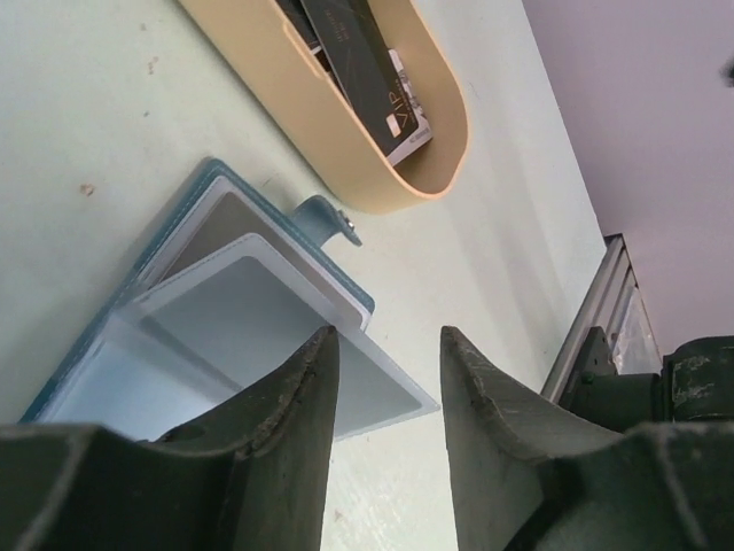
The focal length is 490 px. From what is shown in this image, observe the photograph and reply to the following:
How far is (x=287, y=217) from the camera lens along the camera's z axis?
224 millimetres

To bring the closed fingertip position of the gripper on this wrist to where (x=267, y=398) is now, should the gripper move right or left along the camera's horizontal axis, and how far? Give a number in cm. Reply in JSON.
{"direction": "left", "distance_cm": 2.5}

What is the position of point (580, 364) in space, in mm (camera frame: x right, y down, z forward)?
(193, 80, 433)

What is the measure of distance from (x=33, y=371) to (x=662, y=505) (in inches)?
6.39

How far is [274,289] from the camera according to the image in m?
0.146

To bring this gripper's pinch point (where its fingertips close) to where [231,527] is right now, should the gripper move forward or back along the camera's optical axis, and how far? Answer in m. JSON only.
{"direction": "back", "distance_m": 0.092}

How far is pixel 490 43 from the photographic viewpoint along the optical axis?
438 mm

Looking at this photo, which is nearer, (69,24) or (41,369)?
(41,369)

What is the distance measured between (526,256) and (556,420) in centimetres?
35.2

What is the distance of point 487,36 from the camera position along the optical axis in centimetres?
43.5

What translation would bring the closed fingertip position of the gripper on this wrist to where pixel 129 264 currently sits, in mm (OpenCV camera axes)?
(-87, -22, 21)

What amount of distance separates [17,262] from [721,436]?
0.171 m

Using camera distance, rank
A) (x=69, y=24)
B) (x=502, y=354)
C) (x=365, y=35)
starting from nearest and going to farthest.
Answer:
(x=69, y=24) < (x=365, y=35) < (x=502, y=354)

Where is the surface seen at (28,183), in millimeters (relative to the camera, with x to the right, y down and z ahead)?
(-102, -28, 153)

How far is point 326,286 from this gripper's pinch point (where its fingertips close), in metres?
0.081

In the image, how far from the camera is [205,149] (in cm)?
20.0

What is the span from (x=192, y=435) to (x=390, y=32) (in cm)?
25.8

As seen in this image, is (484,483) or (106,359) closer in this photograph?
(484,483)

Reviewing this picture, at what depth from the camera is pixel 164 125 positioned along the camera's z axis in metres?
0.189

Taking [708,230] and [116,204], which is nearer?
[116,204]

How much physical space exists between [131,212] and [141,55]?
0.205ft

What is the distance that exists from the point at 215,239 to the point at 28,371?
0.071 m

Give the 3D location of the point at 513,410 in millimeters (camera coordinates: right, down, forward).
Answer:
(25, 23, 82)

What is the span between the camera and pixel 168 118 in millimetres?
191

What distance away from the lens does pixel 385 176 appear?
0.220 m

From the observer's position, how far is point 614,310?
1.810 ft

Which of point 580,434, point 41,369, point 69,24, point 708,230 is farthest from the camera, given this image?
point 708,230
